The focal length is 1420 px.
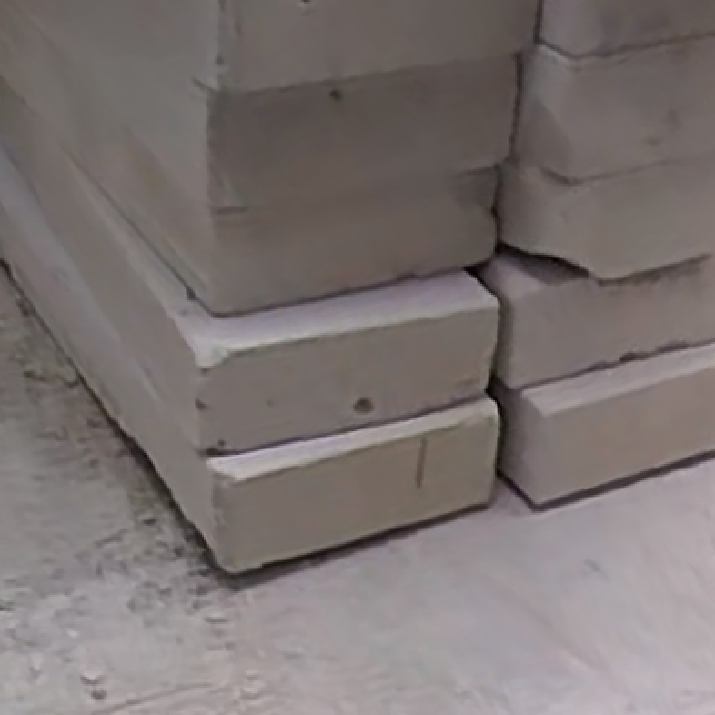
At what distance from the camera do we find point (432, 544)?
0.953 metres

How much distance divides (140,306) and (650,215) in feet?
1.090

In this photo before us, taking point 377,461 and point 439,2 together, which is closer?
point 439,2

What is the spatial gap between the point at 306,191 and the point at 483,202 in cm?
12.7

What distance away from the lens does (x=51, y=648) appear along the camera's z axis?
34.07 inches

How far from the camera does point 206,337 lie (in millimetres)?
849

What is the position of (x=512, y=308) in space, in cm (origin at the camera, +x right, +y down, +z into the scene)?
(9.9, -3.1, 92.8)

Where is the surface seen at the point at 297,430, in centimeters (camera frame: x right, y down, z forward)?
(-3.8, 4.6, 89.5)

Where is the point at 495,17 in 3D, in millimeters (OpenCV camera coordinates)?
(79, -195, 835)

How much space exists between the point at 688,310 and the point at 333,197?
274mm

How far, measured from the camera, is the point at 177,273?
2.939 feet

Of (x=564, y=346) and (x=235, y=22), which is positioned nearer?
(x=235, y=22)

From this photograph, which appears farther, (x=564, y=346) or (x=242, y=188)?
(x=564, y=346)

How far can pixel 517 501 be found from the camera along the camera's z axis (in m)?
0.987

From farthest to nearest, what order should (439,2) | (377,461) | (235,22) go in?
(377,461) → (439,2) → (235,22)

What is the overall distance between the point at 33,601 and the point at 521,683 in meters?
0.313

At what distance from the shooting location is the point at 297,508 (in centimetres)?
90.1

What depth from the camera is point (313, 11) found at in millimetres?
781

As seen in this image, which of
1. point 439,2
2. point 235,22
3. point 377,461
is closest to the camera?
point 235,22

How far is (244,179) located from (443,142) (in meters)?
0.125

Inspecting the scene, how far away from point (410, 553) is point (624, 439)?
0.583ft

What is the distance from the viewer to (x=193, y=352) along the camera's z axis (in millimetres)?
854

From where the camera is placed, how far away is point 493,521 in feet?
3.181
